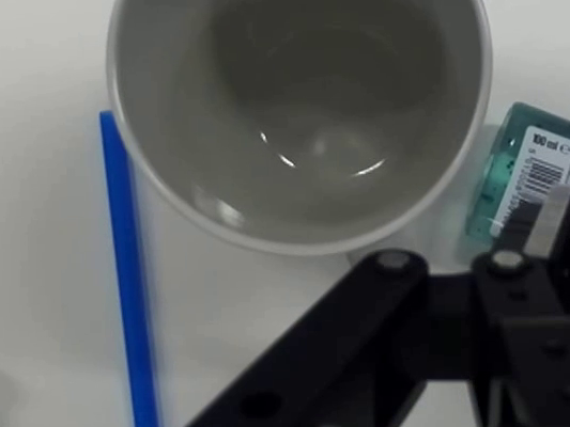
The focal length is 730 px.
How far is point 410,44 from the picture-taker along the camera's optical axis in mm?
232

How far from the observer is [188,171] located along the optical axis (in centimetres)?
19.7

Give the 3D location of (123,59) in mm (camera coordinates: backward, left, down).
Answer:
(-181, 37, -37)

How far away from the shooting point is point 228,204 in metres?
0.201

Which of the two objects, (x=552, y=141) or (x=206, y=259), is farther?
(x=206, y=259)

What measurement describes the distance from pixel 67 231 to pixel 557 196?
0.609 ft

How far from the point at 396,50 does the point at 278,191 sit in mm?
62

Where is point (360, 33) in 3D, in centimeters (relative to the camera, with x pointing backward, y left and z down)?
(-24.5, -2.6, -6.1)

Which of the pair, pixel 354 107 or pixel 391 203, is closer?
pixel 391 203

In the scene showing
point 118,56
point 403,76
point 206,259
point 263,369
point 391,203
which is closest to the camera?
point 263,369

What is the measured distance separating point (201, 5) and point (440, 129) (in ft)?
0.257

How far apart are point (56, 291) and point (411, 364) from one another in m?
0.186

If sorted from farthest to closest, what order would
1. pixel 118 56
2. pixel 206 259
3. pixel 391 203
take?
pixel 206 259
pixel 391 203
pixel 118 56

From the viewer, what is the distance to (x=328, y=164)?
0.258 metres

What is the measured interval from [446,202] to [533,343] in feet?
0.554

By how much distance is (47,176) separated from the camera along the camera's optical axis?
284 millimetres

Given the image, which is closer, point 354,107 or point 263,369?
point 263,369

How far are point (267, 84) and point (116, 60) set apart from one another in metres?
0.081

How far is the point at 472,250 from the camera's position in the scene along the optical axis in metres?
0.260

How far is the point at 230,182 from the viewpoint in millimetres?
220

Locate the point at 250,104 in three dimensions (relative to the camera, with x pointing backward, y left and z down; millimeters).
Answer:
(-250, 11, -37)

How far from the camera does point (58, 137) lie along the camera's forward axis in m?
0.284

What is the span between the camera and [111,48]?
7.01 inches
